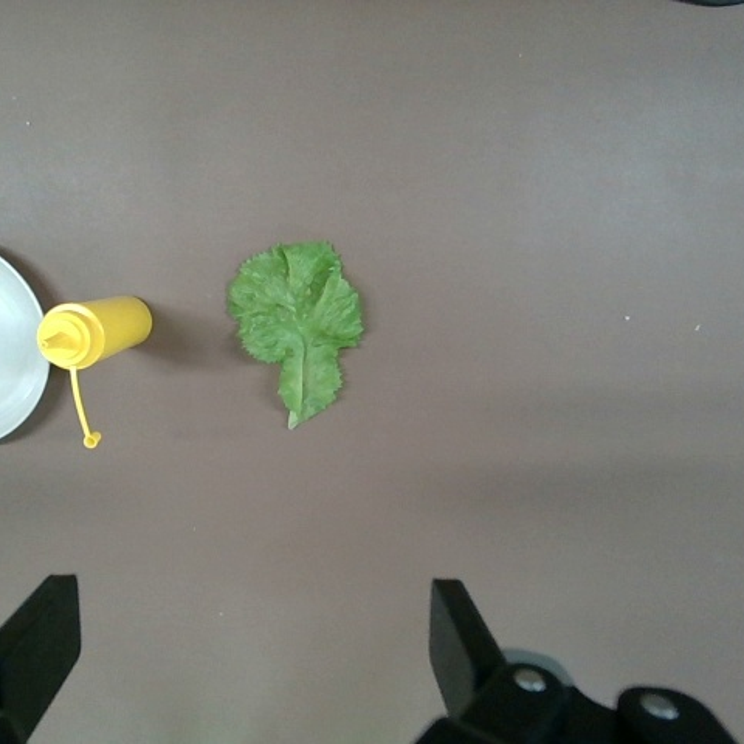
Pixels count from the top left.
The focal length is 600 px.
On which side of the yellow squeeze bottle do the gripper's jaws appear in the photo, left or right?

Right

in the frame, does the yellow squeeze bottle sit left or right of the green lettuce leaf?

Left

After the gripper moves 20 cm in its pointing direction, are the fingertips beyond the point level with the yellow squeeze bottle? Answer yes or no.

No

